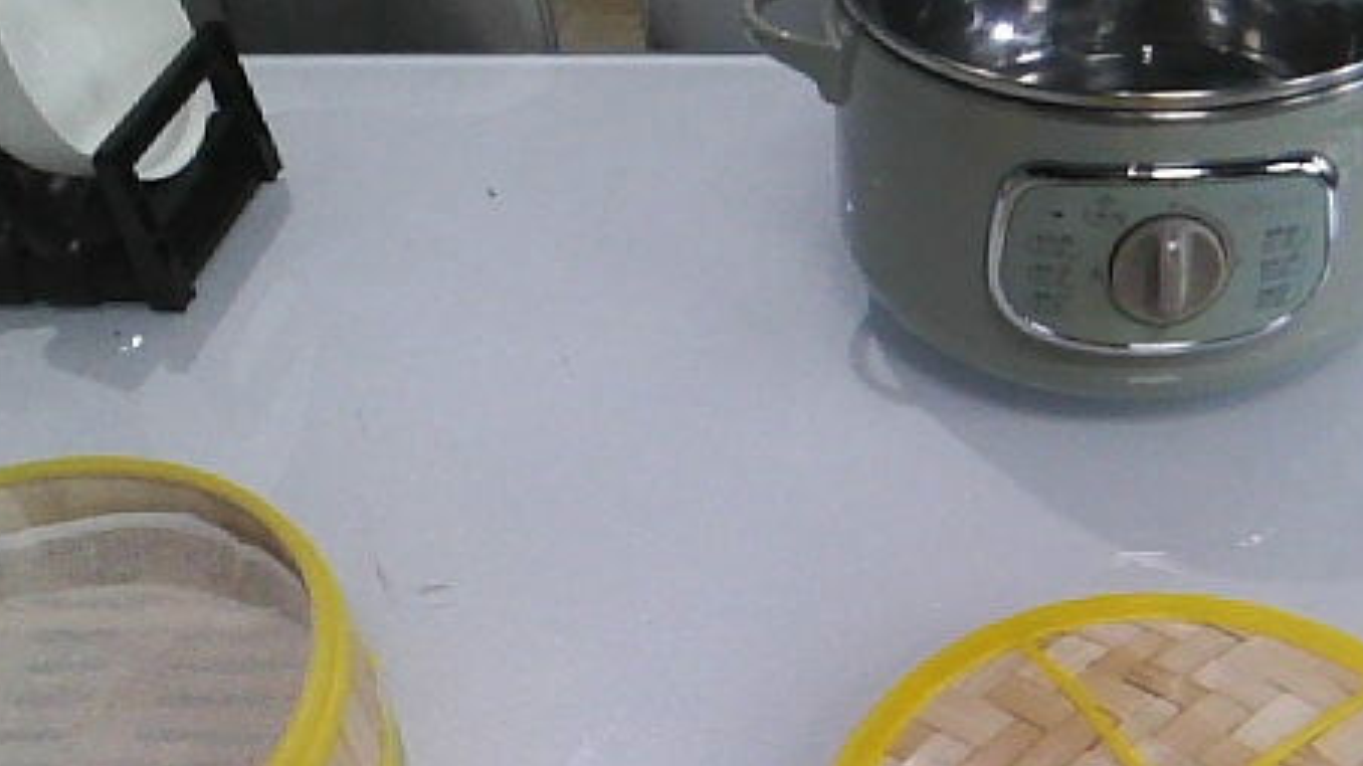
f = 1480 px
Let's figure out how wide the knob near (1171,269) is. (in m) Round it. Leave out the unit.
0.04

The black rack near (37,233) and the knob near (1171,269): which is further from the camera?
black rack

